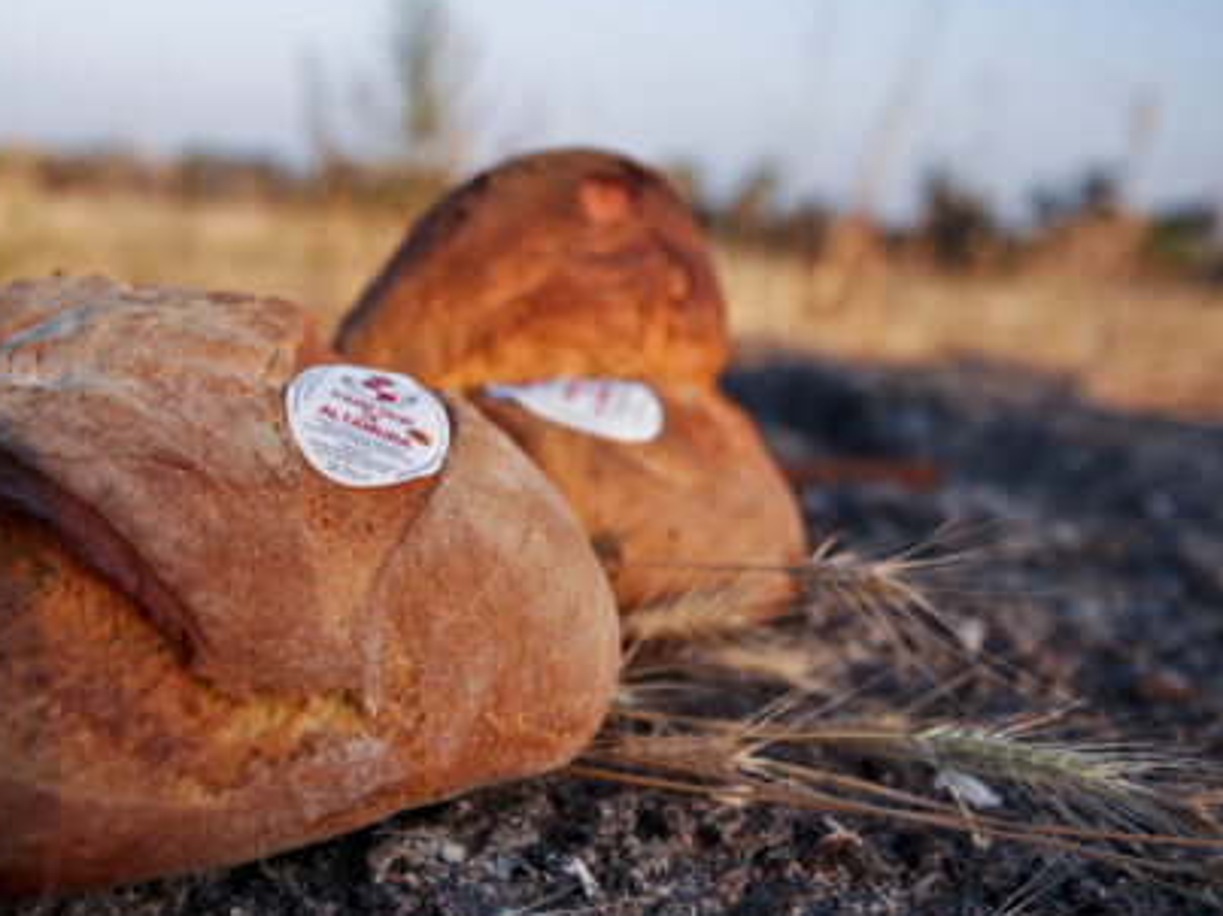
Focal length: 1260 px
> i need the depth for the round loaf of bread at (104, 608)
333 mm.
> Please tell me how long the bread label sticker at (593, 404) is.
71 mm.
